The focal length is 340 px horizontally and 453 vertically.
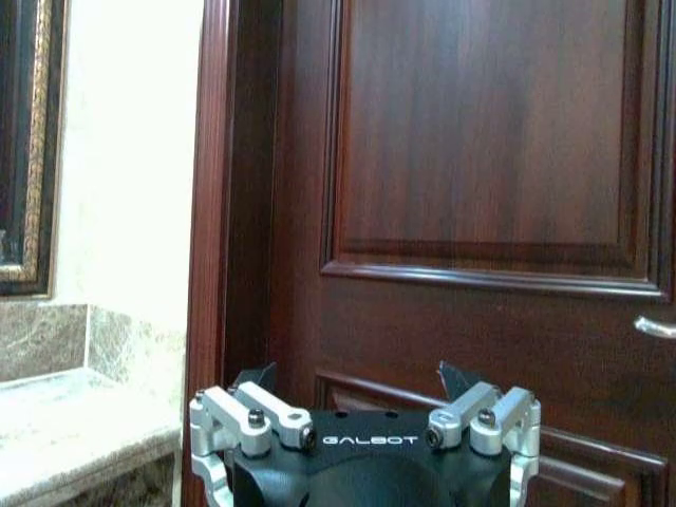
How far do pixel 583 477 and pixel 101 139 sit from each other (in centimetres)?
101.7

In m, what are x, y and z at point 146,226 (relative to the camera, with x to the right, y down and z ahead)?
(-0.395, -0.048, 0.694)

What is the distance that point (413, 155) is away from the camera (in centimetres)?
50.6

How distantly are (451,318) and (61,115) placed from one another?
834mm

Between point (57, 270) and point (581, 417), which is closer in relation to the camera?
point (581, 417)

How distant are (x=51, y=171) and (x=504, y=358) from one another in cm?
87.4

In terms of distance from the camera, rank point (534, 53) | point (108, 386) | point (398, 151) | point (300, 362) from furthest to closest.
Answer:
point (108, 386), point (300, 362), point (398, 151), point (534, 53)

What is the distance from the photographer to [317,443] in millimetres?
128

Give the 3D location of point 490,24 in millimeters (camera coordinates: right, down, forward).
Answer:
(198, -233, 457)

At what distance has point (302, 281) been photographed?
1.971 ft

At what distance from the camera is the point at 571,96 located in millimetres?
406

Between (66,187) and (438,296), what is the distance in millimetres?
794

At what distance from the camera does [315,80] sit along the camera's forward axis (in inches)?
23.78

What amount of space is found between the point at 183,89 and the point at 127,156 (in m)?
0.203

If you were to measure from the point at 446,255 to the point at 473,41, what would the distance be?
0.220 m

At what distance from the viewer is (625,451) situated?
1.209 ft

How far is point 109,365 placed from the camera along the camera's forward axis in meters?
0.711

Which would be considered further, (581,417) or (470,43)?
(470,43)

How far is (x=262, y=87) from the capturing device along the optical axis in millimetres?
612

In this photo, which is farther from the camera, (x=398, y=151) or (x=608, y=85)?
(x=398, y=151)

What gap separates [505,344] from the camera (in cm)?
43.4

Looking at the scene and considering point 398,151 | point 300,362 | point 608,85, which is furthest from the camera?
point 300,362

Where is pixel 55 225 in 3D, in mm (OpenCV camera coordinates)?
(-602, -51, 721)
